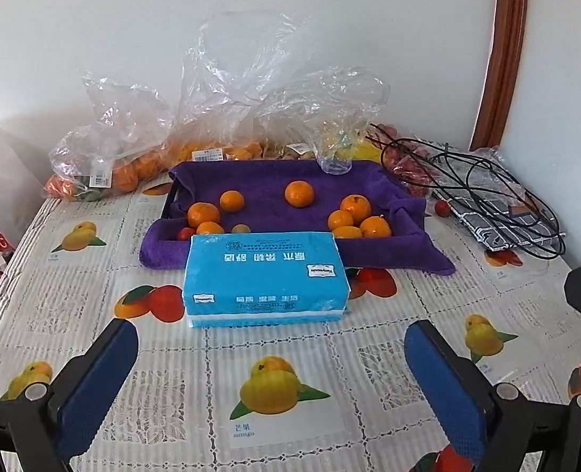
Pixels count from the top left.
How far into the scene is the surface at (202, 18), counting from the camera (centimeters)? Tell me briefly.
The surface at (202, 18) has a depth from the camera of 47 centimeters.
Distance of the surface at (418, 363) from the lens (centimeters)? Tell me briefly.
In this image, the depth of the surface at (418, 363) is roughly 10 centimeters.
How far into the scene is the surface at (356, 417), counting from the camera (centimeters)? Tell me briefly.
From the viewpoint of this photo, the surface at (356, 417) is 25 centimeters away.
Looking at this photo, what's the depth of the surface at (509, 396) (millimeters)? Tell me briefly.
The distance from the camera to the surface at (509, 396) is 65 millimeters.
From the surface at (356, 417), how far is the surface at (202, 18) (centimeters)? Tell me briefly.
The surface at (356, 417) and the surface at (202, 18) are 62 centimeters apart.
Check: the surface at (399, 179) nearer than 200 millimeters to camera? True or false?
false
